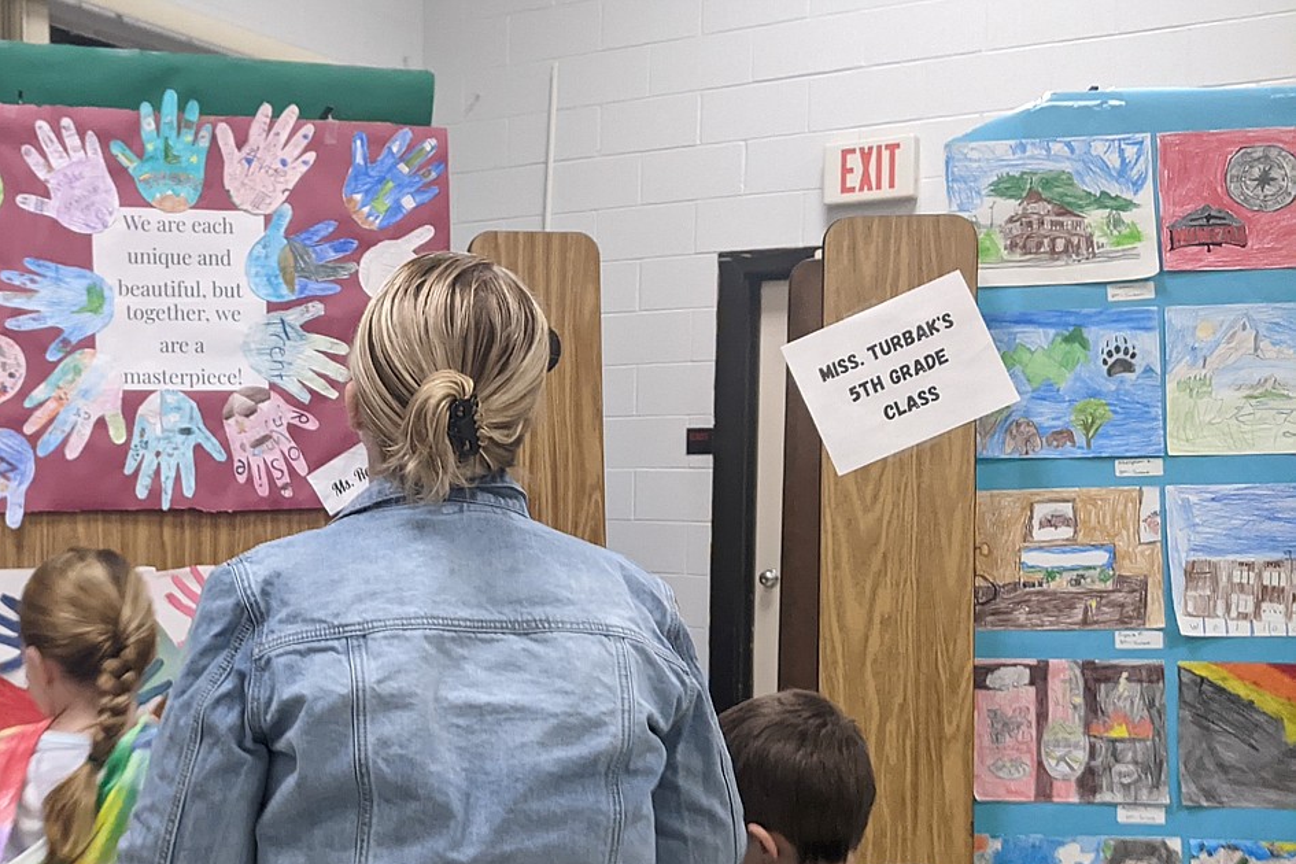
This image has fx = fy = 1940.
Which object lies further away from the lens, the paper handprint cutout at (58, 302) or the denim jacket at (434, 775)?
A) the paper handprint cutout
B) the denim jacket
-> A)
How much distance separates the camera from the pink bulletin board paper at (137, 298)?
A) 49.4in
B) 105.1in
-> B)
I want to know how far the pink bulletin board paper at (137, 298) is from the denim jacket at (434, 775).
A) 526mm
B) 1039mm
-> B)
